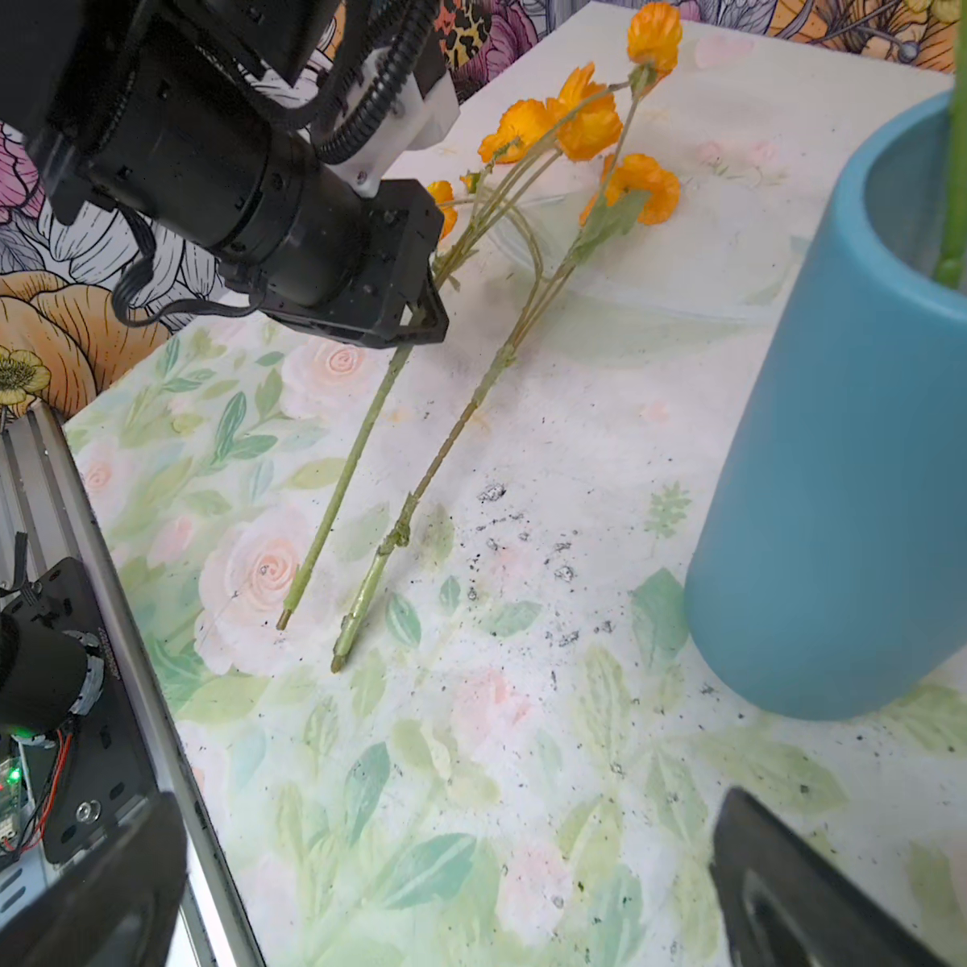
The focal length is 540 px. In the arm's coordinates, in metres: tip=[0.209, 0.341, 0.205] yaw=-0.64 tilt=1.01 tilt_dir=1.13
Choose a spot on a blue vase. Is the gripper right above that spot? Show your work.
Blue vase: pixel (955, 428)
Where the gripper would land: (561, 830)
Gap right in the picture ≈ 0.100 m
Gap up in the picture ≈ 0.060 m
Picture right, in the arm's axes = (cos(yaw), sin(yaw)) = (cos(-0.64), sin(-0.64)) = (0.802, -0.597)
Picture up, in the arm's axes = (-sin(yaw), cos(yaw)) = (0.597, 0.802)
Move = gap right × picture right + gap up × picture up = 0.100 × (0.802, -0.597) + 0.060 × (0.597, 0.802) = (0.116, -0.012) m
Target = tip + move = (0.209, 0.341) + (0.116, -0.012) = (0.325, 0.329) m
Length of the move = √(0.116² + (-0.012)²) = 0.117 m
Lined up (within 0.02 m)? 0.117 ≥ 0.02, so no
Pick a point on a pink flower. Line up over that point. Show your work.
Pink flower: pixel (536, 881)
Where the gripper would land: (561, 830)
Gap right in the picture ≈ -0.014 m
Gap up in the picture ≈ -0.019 m
Picture right, in the arm's axes = (cos(yaw), sin(yaw)) = (cos(-0.64), sin(-0.64)) = (0.802, -0.597)
Picture up, in the arm's axes = (-sin(yaw), cos(yaw)) = (0.597, 0.802)
Move = gap right × picture right + gap up × picture up = -0.014 × (0.802, -0.597) + (-0.019) × (0.597, 0.802) = (-0.023, -0.007) m
Target = tip + move = (0.209, 0.341) + (-0.023, -0.007) = (0.186, 0.334) m
Length of the move = √((-0.023)² + (-0.007)²) = 0.024 m
Already lined up (within 0.02 m)? 0.024 ≥ 0.02, so no
